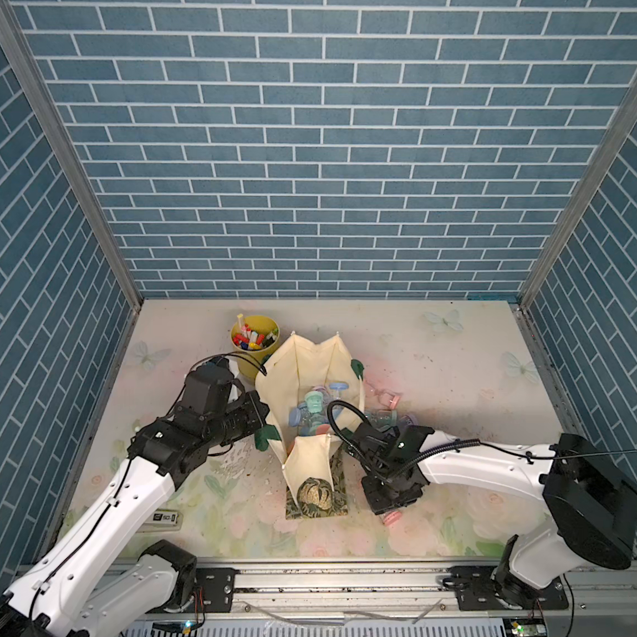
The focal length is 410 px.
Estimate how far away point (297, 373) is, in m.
0.973
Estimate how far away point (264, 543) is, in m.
0.812
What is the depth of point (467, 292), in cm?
127.0
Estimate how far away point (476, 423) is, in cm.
98.7
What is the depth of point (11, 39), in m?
0.734
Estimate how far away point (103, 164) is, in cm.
94.0
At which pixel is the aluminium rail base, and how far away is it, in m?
(224, 609), 0.730 m
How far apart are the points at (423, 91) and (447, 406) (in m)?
0.704
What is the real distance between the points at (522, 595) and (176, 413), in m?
0.612
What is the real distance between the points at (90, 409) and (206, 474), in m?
0.381
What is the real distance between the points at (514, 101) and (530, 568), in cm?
87.2
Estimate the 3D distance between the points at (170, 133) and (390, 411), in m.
0.798
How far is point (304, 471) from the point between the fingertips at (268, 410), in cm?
13.3
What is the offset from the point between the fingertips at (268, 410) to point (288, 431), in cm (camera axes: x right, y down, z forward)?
2.9, 7.3, 14.1
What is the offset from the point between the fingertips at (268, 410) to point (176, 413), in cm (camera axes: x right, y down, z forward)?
-10.8, -3.2, -19.9
